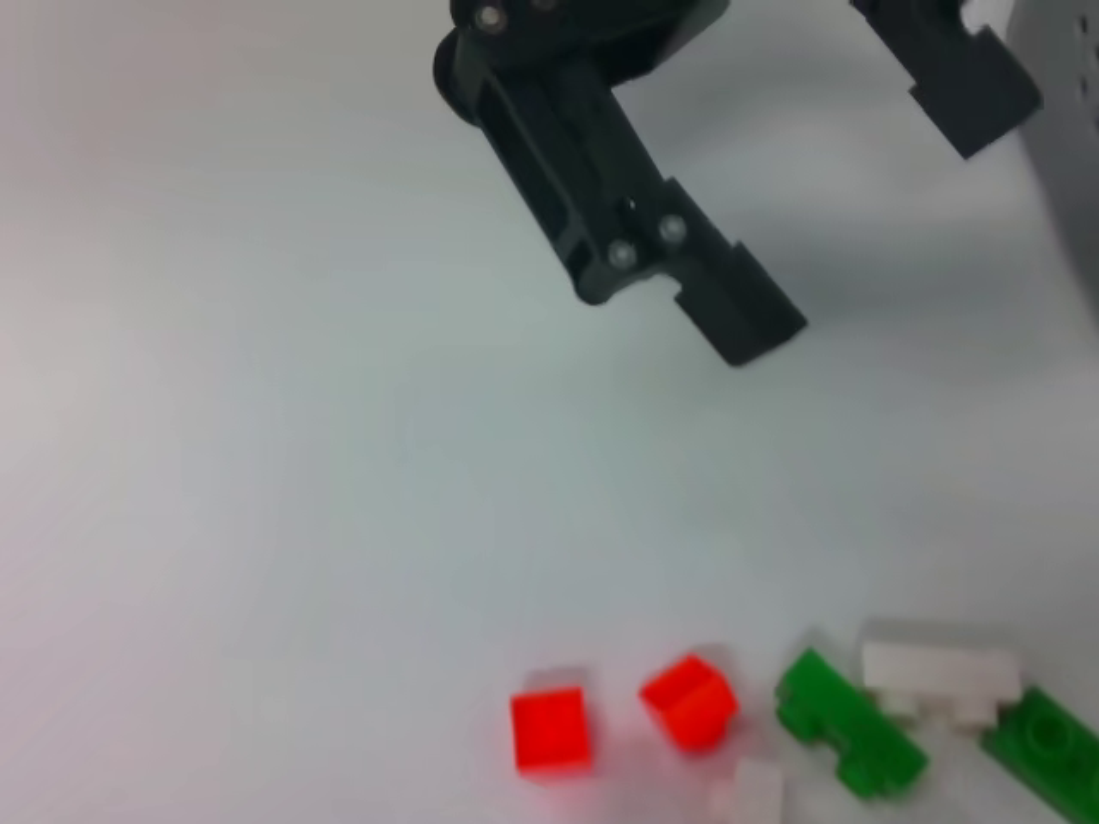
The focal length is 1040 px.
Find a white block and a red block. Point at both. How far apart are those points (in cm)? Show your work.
White block: at (752, 776), depth ≈ 21.3 cm
Red block: at (692, 699), depth ≈ 21.7 cm
Gap across the image ≈ 1.9 cm
Depth gap = 21.7 - 21.3 = 0.4 cm
Distance = √(gap across the image² + depth gap²) = √(1.9² + 0.4²) = 1.9 cm
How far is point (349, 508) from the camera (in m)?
0.25
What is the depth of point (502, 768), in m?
0.22
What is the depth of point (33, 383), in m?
0.28
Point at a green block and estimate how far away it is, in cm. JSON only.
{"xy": [821, 708], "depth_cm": 21.3}
